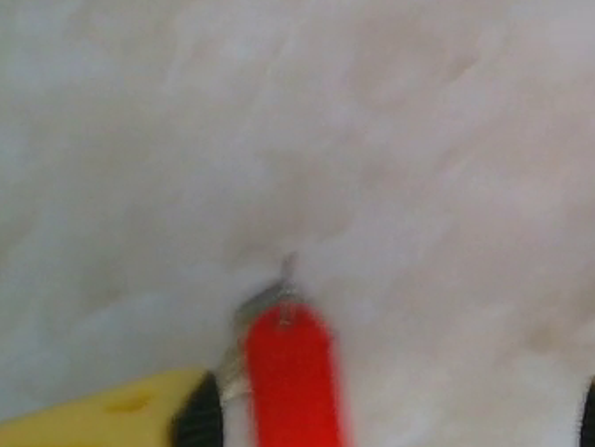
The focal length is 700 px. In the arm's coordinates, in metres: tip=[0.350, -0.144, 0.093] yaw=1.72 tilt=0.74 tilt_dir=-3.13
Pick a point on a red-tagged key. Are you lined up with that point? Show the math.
Red-tagged key: pixel (291, 364)
Going straight down, the gripper lands at: (359, 381)
Error right in the image ≈ -0.017 m
Error up in the image ≈ 0.004 m
Image right, in the arm's axes = (cos(yaw), sin(yaw)) = (cos(1.72), sin(1.72)) = (-0.149, 0.989)
Image up, in the arm's axes = (-sin(yaw), cos(yaw)) = (-0.989, -0.149)
Move = error right × image right + error up × image up = -0.017 × (-0.149, 0.989) + 0.004 × (-0.989, -0.149) = (-0.001, -0.017) m
Goal = tip + move = (0.350, -0.144) + (-0.001, -0.017) = (0.349, -0.161) m
Length of the move = √((-0.001)² + (-0.017)²) = 0.017 m
Lined up (within 0.02 m)? 0.017 < 0.02, so yes
